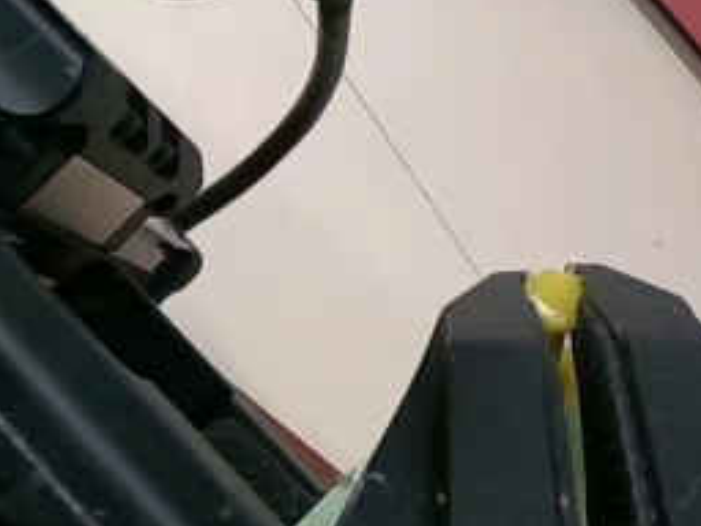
Compute the depth of the yellow-headed pushpin at (549, 297) in camera coordinates. (in cm) Roughly is fine. Format: JSON
=> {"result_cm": 9}
Compute the depth of the point at (647, 26) in camera coordinates. (in cm) Roughly is fine. Format: JSON
=> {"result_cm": 57}
Compute the depth of the point at (557, 330) in camera coordinates. (in cm) Roughly is fine. Format: JSON
=> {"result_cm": 9}
